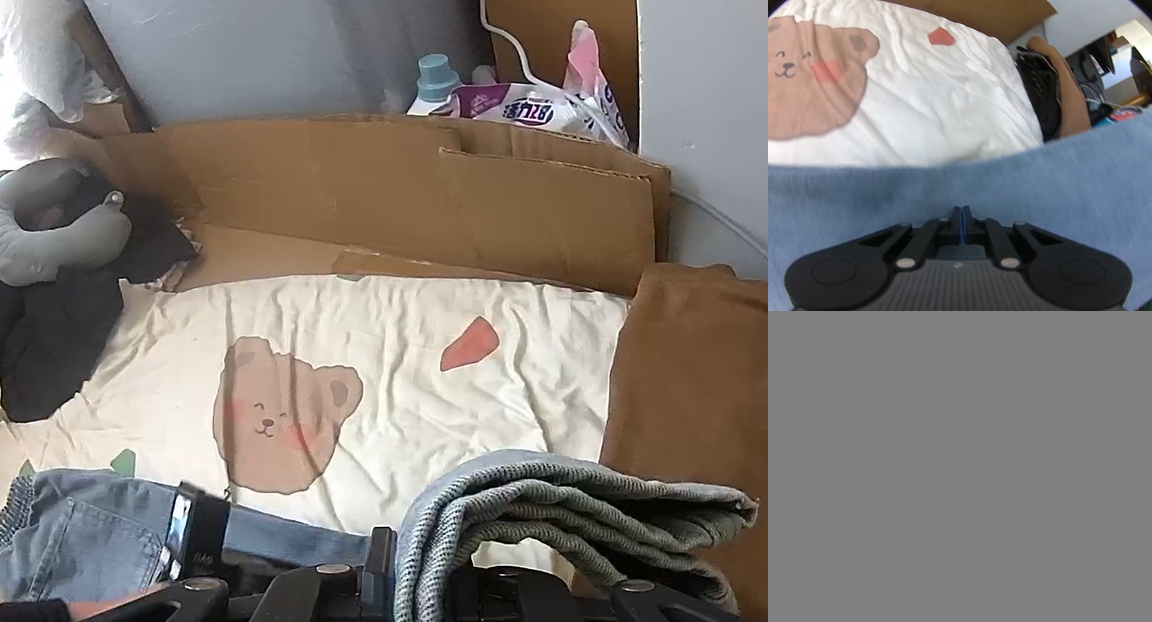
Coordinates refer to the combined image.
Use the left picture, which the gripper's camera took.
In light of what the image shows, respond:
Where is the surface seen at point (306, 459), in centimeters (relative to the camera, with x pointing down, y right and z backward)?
(16.4, -8.7, -67.2)

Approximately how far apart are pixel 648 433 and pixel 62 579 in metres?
0.683

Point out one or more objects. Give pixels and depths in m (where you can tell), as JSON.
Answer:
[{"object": "jeans", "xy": [77, 535], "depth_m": 0.660}, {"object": "legs", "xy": [598, 499]}, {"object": "brown folded garment", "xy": [745, 417], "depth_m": 0.447}, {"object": "bed sheet", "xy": [395, 344], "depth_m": 0.743}]

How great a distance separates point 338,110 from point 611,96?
1.149 feet

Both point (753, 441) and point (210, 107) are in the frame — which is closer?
point (753, 441)

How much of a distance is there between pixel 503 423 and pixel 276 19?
1.821 feet

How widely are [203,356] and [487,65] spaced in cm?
61.1

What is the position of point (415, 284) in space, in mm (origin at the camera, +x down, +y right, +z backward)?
(-34, 40, -798)

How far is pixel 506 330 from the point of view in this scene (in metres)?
0.705

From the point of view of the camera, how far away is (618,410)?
488mm

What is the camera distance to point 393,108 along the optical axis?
2.570 ft

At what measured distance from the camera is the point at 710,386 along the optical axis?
0.468m

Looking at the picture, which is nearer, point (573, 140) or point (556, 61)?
point (573, 140)

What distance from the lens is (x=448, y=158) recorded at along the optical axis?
2.173 feet

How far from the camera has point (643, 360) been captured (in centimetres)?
49.8

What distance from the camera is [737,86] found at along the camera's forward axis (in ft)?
1.502

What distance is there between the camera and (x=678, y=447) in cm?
45.6

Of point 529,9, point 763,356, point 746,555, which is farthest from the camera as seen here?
point 529,9
